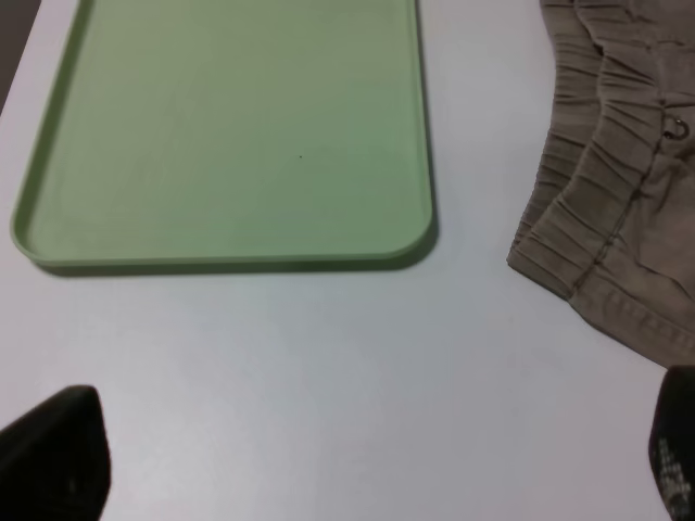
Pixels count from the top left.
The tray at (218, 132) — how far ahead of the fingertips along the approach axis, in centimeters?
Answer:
It's 36.0 centimeters.
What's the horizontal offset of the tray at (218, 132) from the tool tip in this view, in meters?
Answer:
Close to 0.095 meters to the left.
